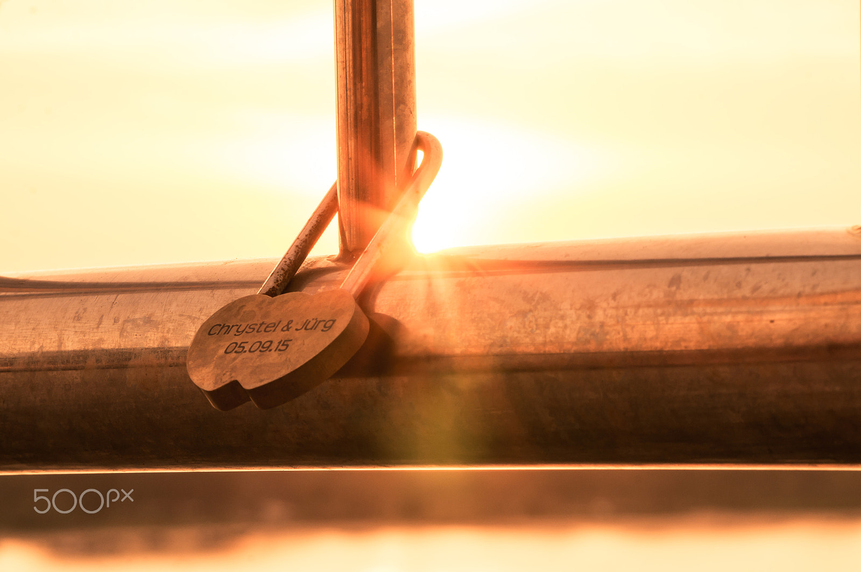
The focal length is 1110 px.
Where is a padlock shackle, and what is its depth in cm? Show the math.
Pixel: (398, 217)
Edge pixels: (353, 296), (437, 141)
Apparent size = sqrt((437 - 353)**2 + (296 - 141)**2) = 176 px
Physical size ~ 5.0 cm
Distance from the camera = focal length * physical size / apparent size = 1110 * 5.0 / 176 = 31.5 cm
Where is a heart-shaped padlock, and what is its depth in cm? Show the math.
Pixel: (300, 320)
Edge pixels: (212, 403), (442, 150)
Apparent size = sqrt((442 - 212)**2 + (403 - 150)**2) = 342 px
Physical size ~ 9.3 cm
Distance from the camera = focal length * physical size / apparent size = 1110 * 9.3 / 342 = 30.2 cm
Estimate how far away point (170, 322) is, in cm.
30.7
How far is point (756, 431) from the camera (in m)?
0.262
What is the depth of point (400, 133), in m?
0.337
